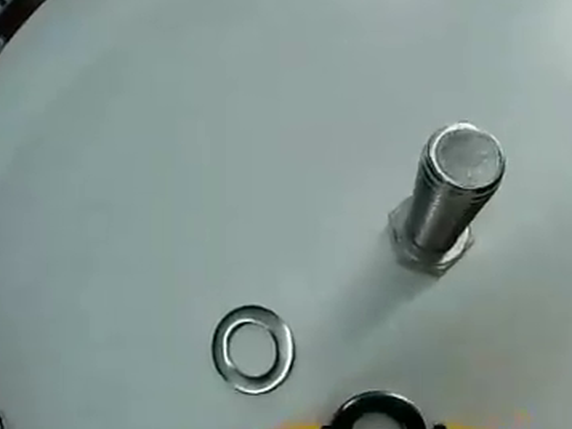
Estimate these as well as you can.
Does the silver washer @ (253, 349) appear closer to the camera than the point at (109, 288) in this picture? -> yes
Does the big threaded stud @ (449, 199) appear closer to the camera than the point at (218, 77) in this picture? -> yes
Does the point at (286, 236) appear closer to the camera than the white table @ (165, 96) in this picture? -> yes
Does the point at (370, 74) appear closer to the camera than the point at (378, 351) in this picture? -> no
